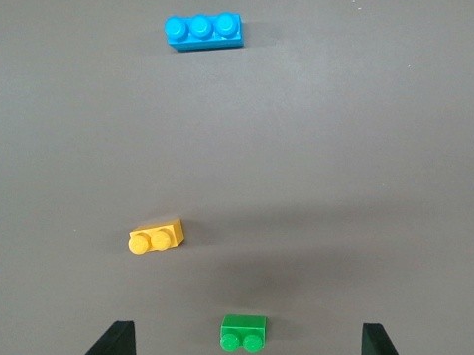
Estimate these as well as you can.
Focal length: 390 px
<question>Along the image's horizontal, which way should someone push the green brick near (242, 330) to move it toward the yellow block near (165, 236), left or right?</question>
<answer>left</answer>
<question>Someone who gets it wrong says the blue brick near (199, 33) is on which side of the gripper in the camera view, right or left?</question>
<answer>right</answer>
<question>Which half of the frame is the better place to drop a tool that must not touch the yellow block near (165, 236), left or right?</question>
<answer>right</answer>
